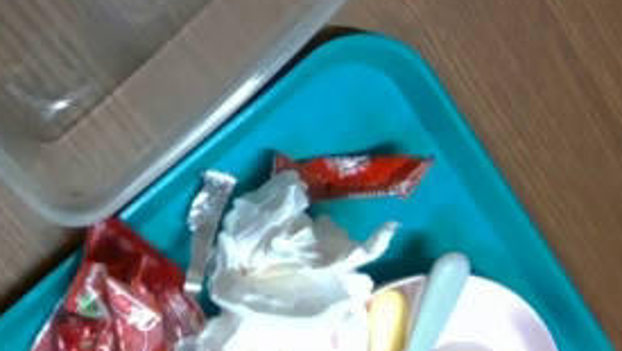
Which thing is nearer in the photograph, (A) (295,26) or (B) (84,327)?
(A) (295,26)

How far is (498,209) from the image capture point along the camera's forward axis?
17.04 inches

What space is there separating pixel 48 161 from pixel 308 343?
14.8 cm

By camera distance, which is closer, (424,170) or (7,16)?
(7,16)

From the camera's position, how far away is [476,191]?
0.428 metres

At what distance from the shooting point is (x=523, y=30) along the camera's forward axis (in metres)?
0.430

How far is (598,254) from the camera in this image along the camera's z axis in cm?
48.6

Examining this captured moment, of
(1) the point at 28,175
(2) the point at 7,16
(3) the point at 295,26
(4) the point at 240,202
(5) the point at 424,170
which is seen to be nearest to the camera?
(1) the point at 28,175

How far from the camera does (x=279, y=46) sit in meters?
0.262

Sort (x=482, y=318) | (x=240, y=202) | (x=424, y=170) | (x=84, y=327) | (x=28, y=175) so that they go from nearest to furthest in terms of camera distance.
(x=28, y=175) < (x=84, y=327) < (x=240, y=202) < (x=424, y=170) < (x=482, y=318)

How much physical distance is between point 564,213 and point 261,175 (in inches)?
7.76

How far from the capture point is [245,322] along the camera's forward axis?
0.341 meters

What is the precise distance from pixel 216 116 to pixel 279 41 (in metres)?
0.035

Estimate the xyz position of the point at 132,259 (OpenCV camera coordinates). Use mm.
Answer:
(-80, 38, 322)

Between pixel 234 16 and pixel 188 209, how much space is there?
0.096 metres

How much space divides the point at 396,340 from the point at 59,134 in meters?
0.205

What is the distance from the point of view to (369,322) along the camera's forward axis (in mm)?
400

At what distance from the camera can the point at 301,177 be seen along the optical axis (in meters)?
0.378

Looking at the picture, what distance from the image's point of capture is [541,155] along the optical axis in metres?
0.452

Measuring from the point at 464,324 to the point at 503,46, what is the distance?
15.4 cm

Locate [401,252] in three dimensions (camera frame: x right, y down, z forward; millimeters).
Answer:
(47, 41, 419)

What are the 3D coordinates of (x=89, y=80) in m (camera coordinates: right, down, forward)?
(-0.103, -0.044, 0.331)

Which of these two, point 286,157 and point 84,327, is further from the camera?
point 286,157
